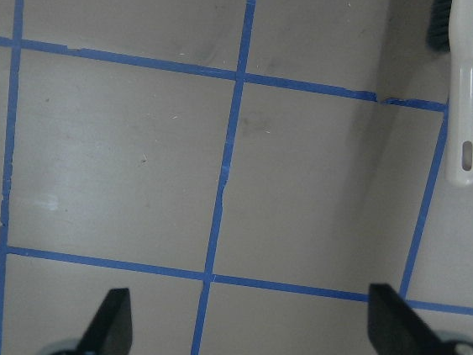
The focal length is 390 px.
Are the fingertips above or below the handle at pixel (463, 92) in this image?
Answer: Below.
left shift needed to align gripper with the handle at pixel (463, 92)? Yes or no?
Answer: No.
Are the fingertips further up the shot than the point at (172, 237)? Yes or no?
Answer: No.
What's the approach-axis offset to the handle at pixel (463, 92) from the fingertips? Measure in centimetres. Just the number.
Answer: 21.6
